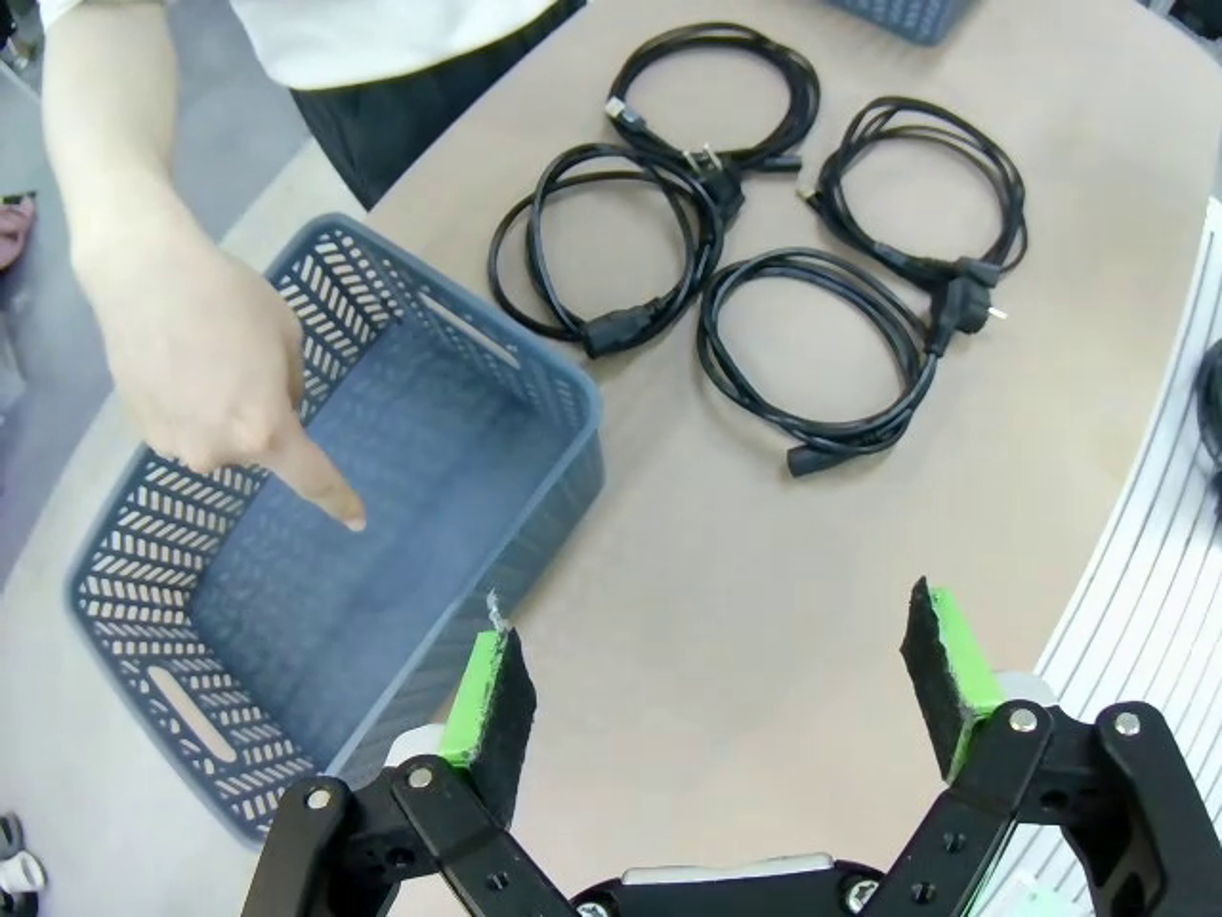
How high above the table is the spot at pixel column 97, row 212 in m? 0.259m
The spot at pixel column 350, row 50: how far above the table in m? 0.080m
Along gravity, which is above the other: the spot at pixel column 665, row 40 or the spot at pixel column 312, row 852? the spot at pixel column 312, row 852
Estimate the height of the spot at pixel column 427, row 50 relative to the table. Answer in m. 0.056m
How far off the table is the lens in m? 0.430m
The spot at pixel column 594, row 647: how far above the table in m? 0.000m
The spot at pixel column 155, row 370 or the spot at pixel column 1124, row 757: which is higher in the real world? the spot at pixel column 1124, row 757
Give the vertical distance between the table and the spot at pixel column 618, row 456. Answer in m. 0.000m
